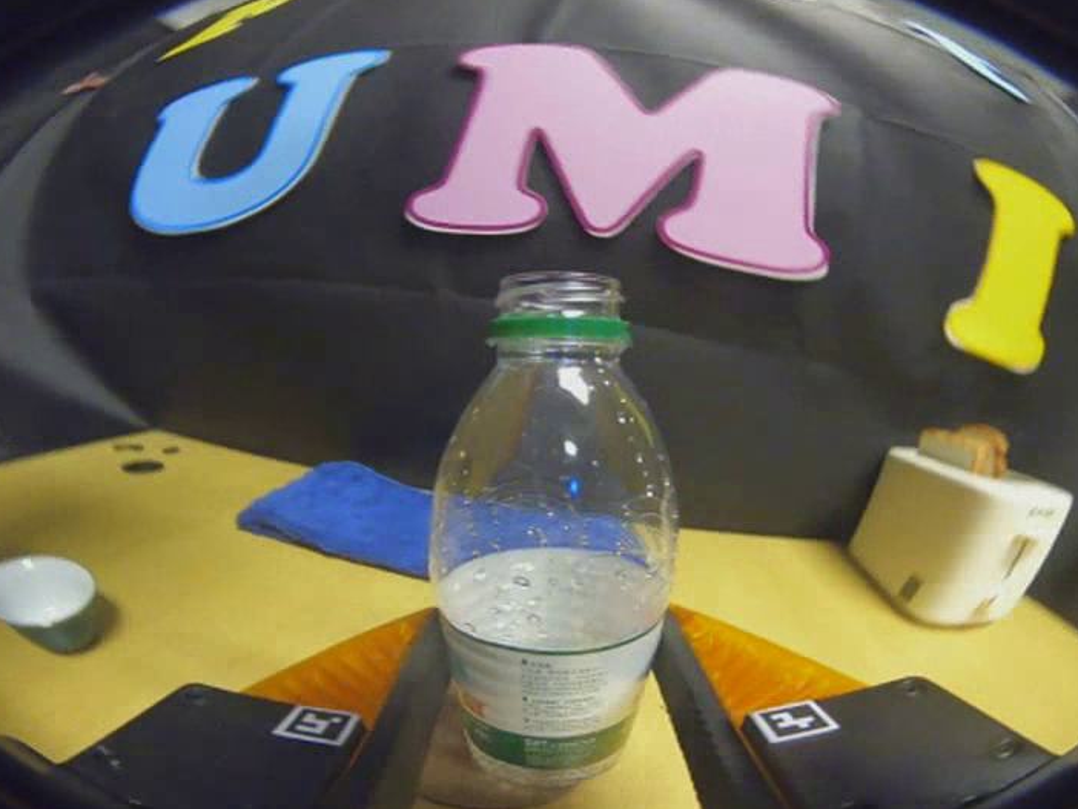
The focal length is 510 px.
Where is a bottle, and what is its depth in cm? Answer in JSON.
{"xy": [556, 490], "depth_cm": 10.8}
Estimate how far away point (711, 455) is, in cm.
53.7
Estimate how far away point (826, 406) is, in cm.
51.1
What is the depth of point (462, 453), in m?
0.117
